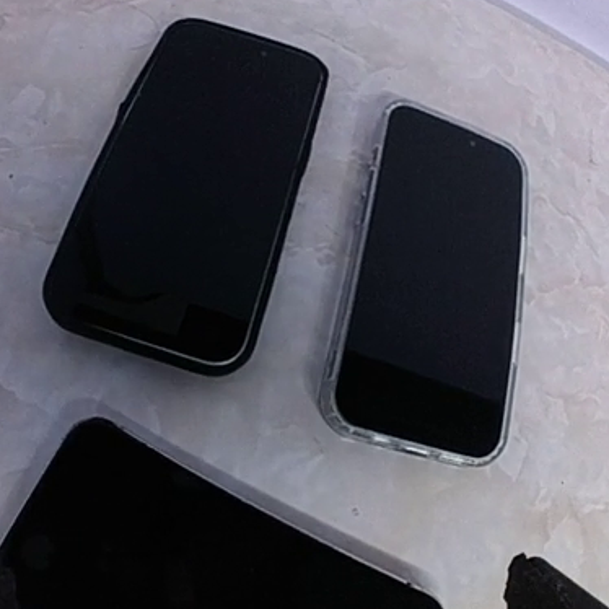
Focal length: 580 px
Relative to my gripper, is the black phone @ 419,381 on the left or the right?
right
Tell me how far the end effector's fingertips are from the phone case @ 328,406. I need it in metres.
0.110
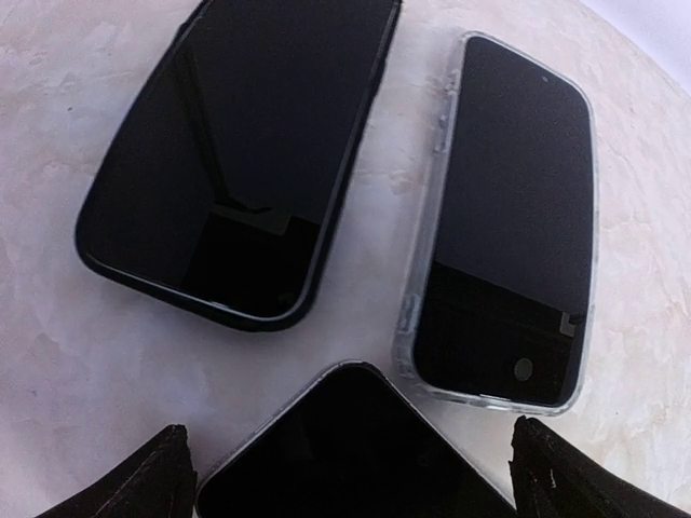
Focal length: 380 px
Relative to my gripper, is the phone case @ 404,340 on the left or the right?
right
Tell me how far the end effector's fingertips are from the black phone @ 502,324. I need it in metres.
0.063
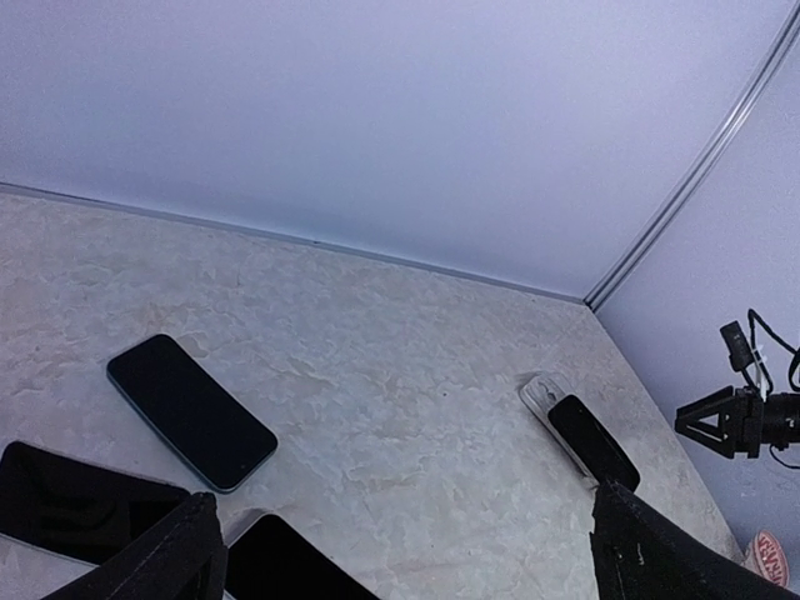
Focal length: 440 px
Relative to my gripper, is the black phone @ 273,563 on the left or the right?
left
